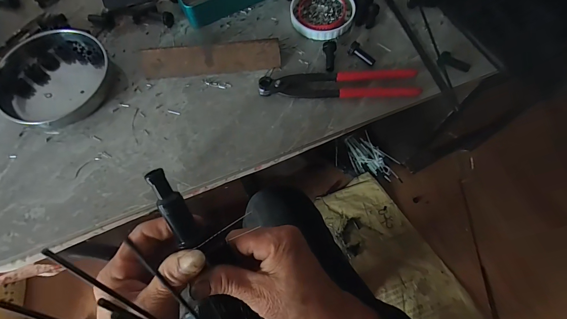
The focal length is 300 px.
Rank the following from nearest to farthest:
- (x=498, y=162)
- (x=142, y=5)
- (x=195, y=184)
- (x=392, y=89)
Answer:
(x=195, y=184) → (x=392, y=89) → (x=142, y=5) → (x=498, y=162)

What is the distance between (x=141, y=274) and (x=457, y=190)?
1.207 metres

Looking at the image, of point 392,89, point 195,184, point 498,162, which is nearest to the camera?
point 195,184

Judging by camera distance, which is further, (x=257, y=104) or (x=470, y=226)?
(x=470, y=226)

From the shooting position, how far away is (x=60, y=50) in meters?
0.422

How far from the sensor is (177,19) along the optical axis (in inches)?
17.62

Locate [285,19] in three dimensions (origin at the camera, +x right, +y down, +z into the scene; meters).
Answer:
(0.003, -0.205, 0.440)

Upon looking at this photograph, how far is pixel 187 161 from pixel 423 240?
1.005 m

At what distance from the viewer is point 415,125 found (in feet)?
3.389

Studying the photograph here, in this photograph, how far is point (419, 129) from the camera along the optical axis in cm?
102.9

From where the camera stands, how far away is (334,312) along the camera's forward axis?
225mm

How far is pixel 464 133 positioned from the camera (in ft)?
3.948

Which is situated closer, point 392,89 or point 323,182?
point 392,89

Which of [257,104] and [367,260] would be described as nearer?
[257,104]

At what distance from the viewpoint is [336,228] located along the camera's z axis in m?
1.110

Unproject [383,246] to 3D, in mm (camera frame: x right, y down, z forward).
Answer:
(361, 313, 1085)

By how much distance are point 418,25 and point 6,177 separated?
0.567 metres

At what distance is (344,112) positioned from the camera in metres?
0.376

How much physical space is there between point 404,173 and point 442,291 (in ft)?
1.395

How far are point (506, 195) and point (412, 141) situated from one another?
1.936 ft

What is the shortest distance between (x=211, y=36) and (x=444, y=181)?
1.020 meters

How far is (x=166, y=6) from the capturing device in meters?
0.457

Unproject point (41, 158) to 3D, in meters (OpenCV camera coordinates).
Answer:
(-0.298, -0.001, 0.370)
